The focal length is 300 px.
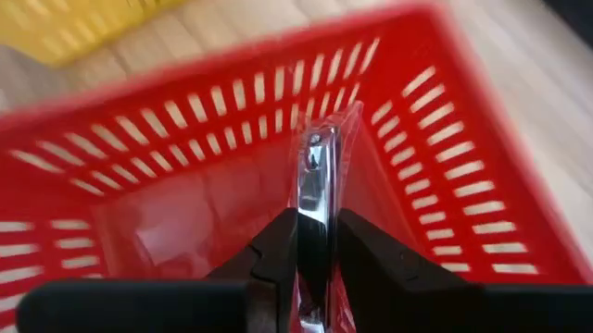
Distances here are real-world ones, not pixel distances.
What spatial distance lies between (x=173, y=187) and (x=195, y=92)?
53 mm

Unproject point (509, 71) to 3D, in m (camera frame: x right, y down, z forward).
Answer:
(0.120, -0.054, 0.166)

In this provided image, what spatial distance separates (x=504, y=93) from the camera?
0.532 ft

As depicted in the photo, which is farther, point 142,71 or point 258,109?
point 142,71

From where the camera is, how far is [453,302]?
4.2cm

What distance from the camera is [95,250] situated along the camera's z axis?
4.52 inches

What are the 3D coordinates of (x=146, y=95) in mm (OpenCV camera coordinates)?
(-42, -21, 86)

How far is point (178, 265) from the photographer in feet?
0.400

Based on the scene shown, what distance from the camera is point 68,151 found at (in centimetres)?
9.2

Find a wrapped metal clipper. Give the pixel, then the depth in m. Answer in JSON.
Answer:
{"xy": [315, 189], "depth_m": 0.103}

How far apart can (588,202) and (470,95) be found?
115mm

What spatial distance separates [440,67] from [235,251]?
10.3cm

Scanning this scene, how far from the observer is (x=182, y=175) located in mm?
130

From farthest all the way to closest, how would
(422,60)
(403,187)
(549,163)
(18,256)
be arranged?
(549,163) > (403,187) > (422,60) > (18,256)

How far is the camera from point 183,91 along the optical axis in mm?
89

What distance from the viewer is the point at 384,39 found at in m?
0.100

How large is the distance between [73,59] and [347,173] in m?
0.141

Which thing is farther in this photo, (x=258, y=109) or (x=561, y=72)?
(x=561, y=72)
